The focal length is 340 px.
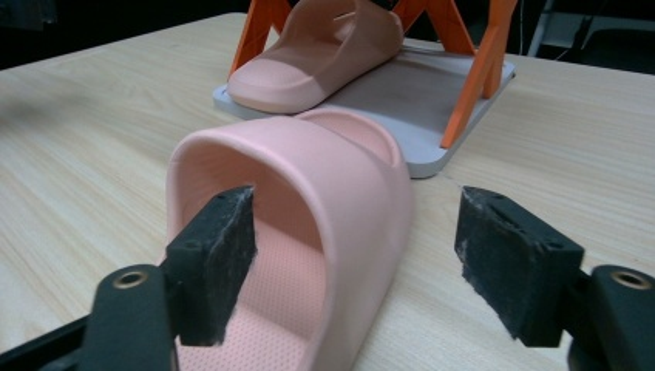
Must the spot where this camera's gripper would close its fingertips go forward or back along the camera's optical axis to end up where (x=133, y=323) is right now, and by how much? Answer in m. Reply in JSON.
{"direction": "back", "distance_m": 0.060}

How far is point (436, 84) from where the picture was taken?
35.0 cm

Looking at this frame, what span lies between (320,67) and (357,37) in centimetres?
6.1

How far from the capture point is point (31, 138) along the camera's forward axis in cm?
30.3

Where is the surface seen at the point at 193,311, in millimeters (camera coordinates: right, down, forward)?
(-27, 25, 67)

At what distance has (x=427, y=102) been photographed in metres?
0.311

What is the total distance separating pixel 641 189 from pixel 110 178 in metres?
0.375

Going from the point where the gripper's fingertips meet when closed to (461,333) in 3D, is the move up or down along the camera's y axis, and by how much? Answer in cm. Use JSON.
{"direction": "down", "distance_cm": 6.0}

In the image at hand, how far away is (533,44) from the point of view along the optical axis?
171.5 centimetres

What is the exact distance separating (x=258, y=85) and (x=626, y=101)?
35.5cm

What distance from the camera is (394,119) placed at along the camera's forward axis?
284mm

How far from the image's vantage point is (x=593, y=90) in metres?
0.351

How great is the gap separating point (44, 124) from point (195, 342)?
370 millimetres

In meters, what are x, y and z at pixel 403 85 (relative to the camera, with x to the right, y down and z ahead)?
(0.079, -0.102, 0.344)

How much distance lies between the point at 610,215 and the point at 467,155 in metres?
0.096

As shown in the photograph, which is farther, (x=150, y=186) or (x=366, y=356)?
(x=150, y=186)

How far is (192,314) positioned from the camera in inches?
2.62

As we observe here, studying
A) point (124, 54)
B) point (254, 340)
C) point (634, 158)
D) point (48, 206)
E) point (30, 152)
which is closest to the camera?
point (254, 340)

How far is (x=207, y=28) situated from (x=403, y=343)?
62.5cm

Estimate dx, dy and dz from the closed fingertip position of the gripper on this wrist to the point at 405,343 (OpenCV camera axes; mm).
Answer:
(26, 63, 35)

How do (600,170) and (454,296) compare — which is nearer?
(454,296)

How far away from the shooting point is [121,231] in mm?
207

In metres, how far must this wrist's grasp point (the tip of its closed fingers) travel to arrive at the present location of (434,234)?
0.104

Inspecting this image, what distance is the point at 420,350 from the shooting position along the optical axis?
0.145m

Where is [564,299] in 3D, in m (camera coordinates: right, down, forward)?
(0.047, 0.022, 0.065)

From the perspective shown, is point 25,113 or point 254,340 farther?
point 25,113

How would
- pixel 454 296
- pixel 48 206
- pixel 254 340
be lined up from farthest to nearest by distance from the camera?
pixel 48 206
pixel 454 296
pixel 254 340
